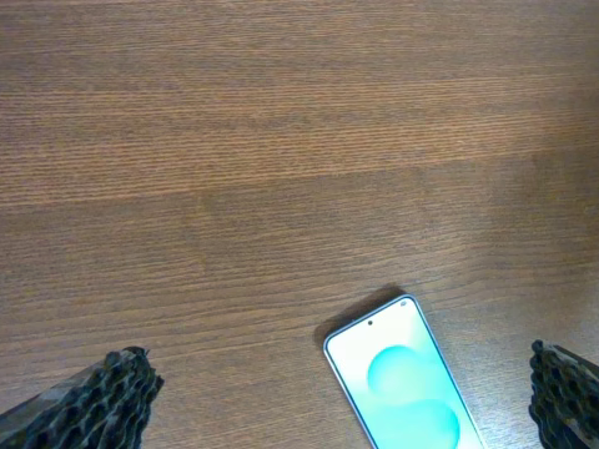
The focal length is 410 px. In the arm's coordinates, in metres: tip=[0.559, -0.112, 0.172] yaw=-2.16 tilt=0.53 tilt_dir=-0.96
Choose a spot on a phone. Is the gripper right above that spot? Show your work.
Phone: at (383, 351)
Where the gripper would land: (288, 285)
Gap right in the image: about 0.063 m
Gap up in the image: about -0.044 m
Image right, in the arm's axes = (cos(yaw), sin(yaw)) = (cos(-2.16), sin(-2.16)) = (-0.556, -0.831)
Image up, in the arm's axes = (-sin(yaw), cos(yaw)) = (0.831, -0.556)
Move = gap right * image right + gap up * image up = 0.063 * (-0.556, -0.831) + (-0.044) * (0.831, -0.556) = (-0.072, -0.028) m
New position = tip + move = (0.559, -0.112) + (-0.072, -0.028) = (0.487, -0.140) m
Length of the move = sqrt((-0.072)^2 + (-0.028)^2) = 0.077 m
Lined up (within 0.02 m)? 0.077 >= 0.02, so no
